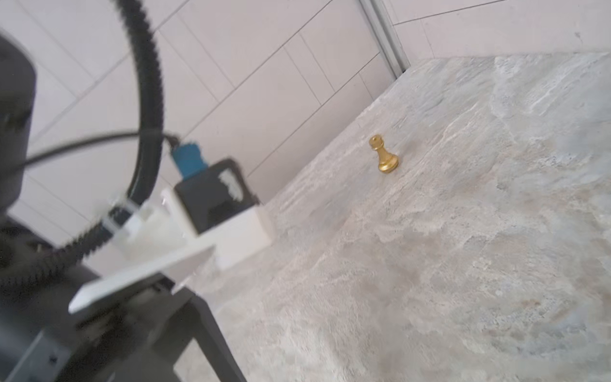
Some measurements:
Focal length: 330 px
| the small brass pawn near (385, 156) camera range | 444 mm |
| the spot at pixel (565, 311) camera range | 195 mm |
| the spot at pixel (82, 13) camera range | 562 mm |
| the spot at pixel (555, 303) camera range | 202 mm |
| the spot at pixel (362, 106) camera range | 722 mm |
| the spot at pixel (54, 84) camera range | 573 mm |
